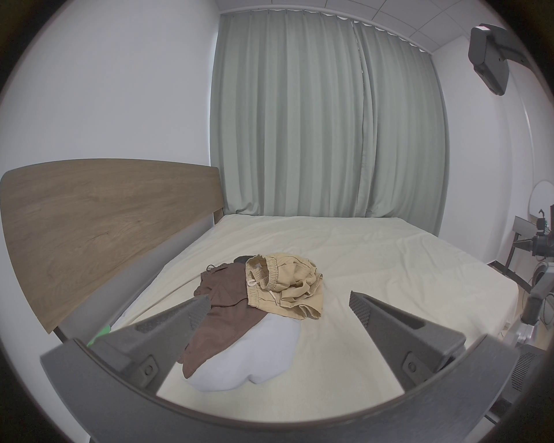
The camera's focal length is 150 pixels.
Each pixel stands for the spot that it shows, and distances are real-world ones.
Tell me the distance between the spot at pixel (x=343, y=92) and the spot at pixel (x=211, y=157).
Answer:
roughly 1462 millimetres
How far would I have to move to get from the spot at pixel (x=214, y=329) to the spot at pixel (x=304, y=240) in a straight line?
Answer:
roughly 719 millimetres
Along the viewing direction, how far away is the spot at pixel (x=362, y=171)?
Answer:
roughly 1328 millimetres
depth of the spot at pixel (x=211, y=157)
Answer:
roughly 1290 millimetres
Can you tell me whether the spot at pixel (x=342, y=192) or the spot at pixel (x=304, y=240) is closer to the camera?
Answer:
the spot at pixel (x=304, y=240)
The spot at pixel (x=214, y=329) closer than the spot at pixel (x=343, y=92)? (Y/N)
Answer:
Y
What's the depth of the spot at pixel (x=226, y=266) in this frame?
Answer:
roughly 551 millimetres
So how far is the spot at pixel (x=362, y=171) from the spot at pixel (x=226, y=266)?
Answer:
roughly 1471 millimetres
